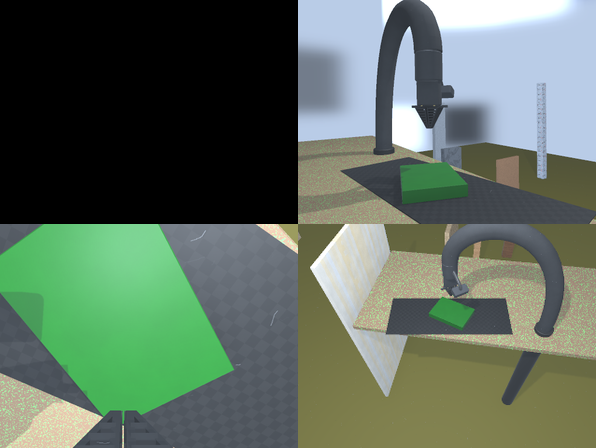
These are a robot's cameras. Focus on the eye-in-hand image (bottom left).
Operator: How far does the camera sit from the box seen at column 112, row 300?
Robot: Estimated at 20.0 centimetres.
Operator: The spot at pixel column 253, row 400 or the spot at pixel column 280, row 314: which one is nearer the camera?
Robot: That's the spot at pixel column 280, row 314.
Operator: Is the spot at pixel column 231, row 317 nearer to the point the photo was taken from than the spot at pixel column 269, row 409?
Robot: yes
Operator: Quick one: depth of the spot at pixel column 168, row 253?
Robot: I'd estimate 18.9 centimetres.
Operator: The spot at pixel column 293, row 363 — depth?
Robot: 27.4 centimetres or so.
Operator: What's the depth of the spot at pixel column 40, row 347 in this frame?
Robot: About 24.2 centimetres.
Operator: How far is the box seen at column 112, row 300 located from the spot at pixel column 269, row 409?
Robot: 23.3 centimetres or so.
Operator: Straight-line distance, the spot at pixel column 168, row 253 to the spot at pixel column 231, row 317?
Robot: ~9.9 centimetres
